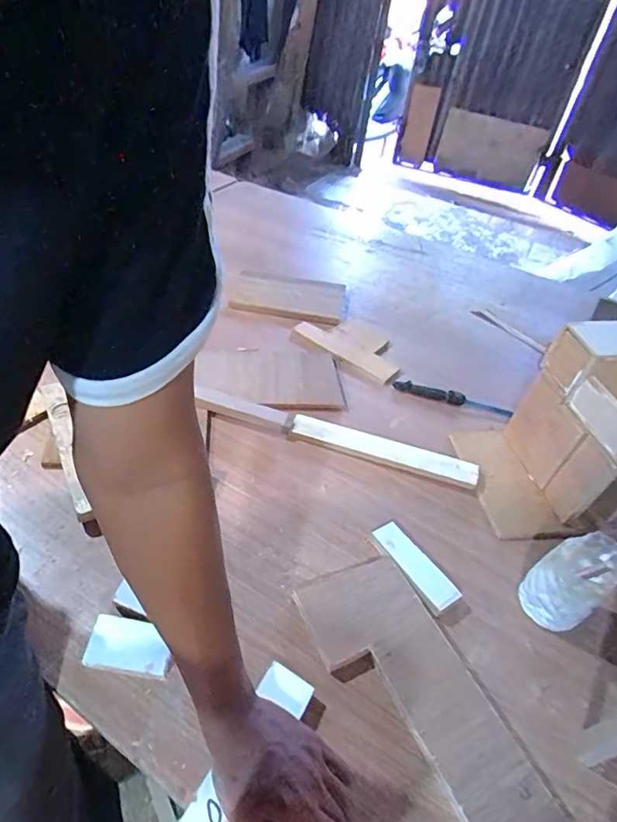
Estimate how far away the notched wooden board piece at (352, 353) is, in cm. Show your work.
Edge pixels: (297, 323), (394, 379)
Actual size parallel to the image plane ≈ 20.2 cm
Size in the image = √((394 - 297)² + (379 - 323)²) = 112 px
Focal length ≈ 500 px
Depth = focal length × actual size / size in the image = 500 × 20.2 / 112 = 90.2 cm
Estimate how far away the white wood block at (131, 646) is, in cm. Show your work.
Edge pixels: (87, 643), (170, 658)
Actual size parallel to the image plane ≈ 8.4 cm
Size in the image = √((170 - 87)² + (658 - 643)²) = 84 px
Depth = focal length × actual size / size in the image = 500 × 8.4 / 84 = 50.0 cm
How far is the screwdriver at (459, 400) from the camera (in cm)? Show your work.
Edge pixels: (391, 383), (512, 413)
Actual size parallel to the image plane ≈ 19.9 cm
Size in the image = √((512 - 391)² + (413 - 383)²) = 125 px
Depth = focal length × actual size / size in the image = 500 × 19.9 / 125 = 79.6 cm
